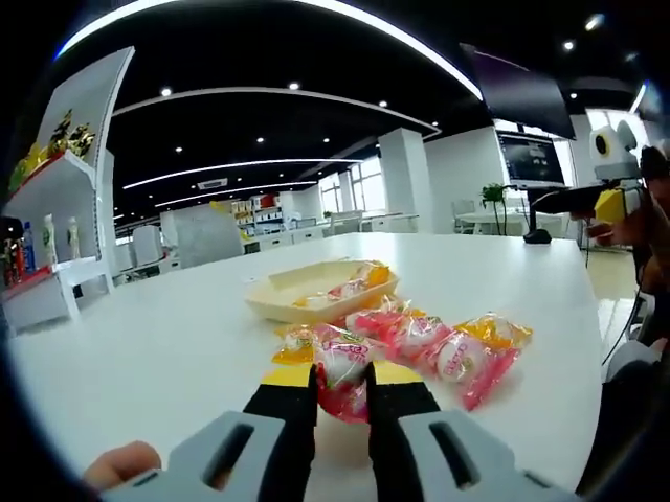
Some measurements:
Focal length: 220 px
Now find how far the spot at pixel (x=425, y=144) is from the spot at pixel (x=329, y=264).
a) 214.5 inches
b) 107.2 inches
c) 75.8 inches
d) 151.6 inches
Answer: a
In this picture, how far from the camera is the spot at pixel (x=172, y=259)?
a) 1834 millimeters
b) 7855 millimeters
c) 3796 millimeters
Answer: a
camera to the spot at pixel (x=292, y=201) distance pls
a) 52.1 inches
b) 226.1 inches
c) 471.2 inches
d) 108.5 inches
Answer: b
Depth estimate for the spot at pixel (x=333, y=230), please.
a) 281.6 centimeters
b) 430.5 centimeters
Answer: a
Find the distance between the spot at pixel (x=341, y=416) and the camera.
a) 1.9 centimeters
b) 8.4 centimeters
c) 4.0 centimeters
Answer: b
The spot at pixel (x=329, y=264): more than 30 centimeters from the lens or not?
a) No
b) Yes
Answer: b
